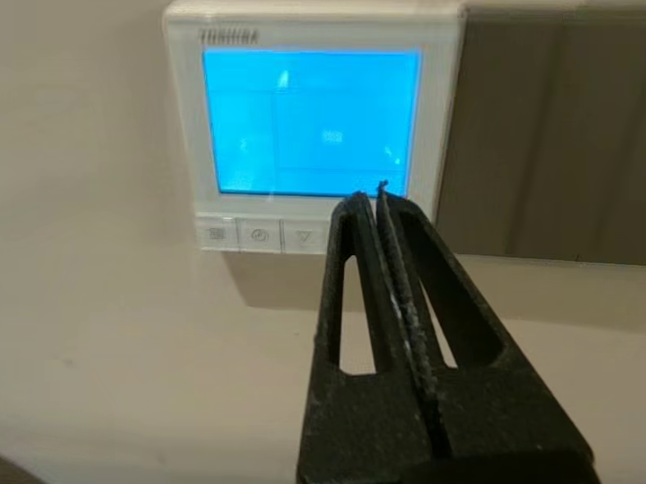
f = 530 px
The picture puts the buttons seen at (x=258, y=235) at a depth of 18.4 cm.
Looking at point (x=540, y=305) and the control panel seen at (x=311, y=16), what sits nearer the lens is the control panel seen at (x=311, y=16).
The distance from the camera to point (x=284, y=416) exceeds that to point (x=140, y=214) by 6.5 cm.
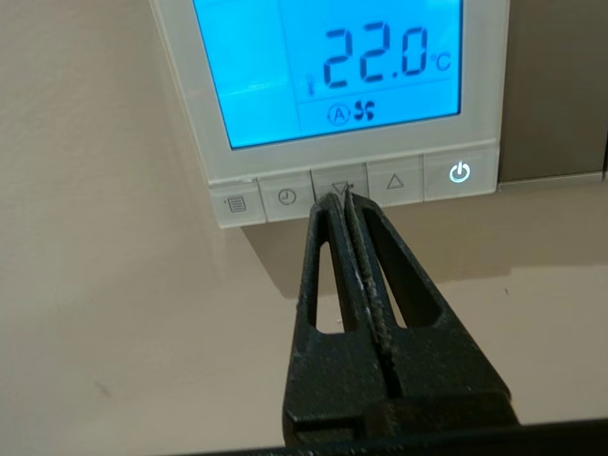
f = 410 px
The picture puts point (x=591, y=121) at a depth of 10.7 cm.
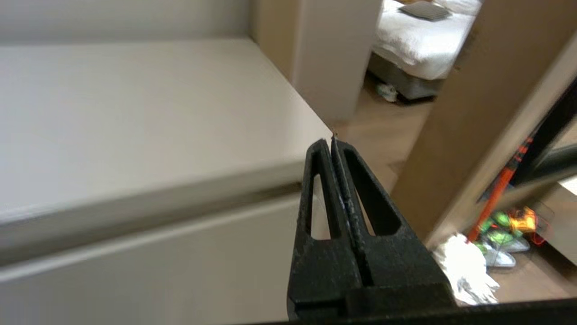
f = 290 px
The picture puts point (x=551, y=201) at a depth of 122.8 cm.
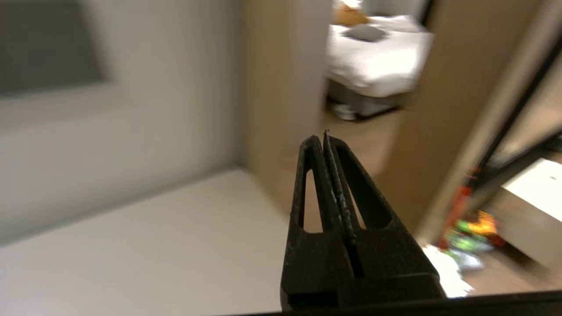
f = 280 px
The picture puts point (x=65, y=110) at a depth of 40.7 cm.
